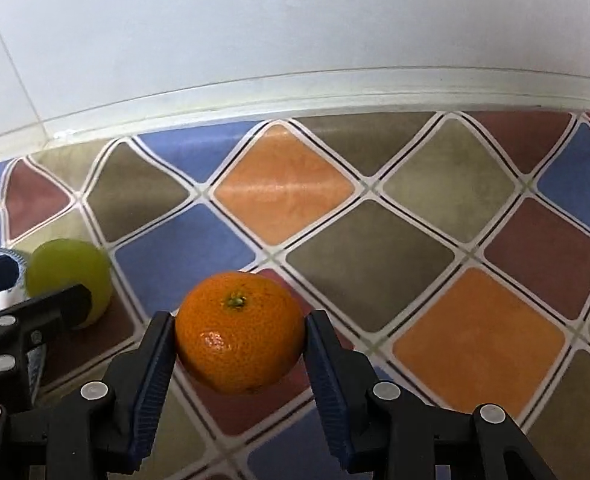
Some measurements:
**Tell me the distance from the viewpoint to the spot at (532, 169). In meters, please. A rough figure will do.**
Roughly 0.21m from the viewpoint.

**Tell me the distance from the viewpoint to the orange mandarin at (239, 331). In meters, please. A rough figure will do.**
Roughly 0.10m from the viewpoint.

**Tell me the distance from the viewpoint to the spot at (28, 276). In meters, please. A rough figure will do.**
Roughly 0.15m from the viewpoint.

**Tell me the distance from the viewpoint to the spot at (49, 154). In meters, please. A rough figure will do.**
Roughly 0.24m from the viewpoint.

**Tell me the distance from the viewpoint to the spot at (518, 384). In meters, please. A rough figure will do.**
Roughly 0.13m from the viewpoint.

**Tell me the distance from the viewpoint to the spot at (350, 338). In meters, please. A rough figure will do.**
Roughly 0.16m from the viewpoint.

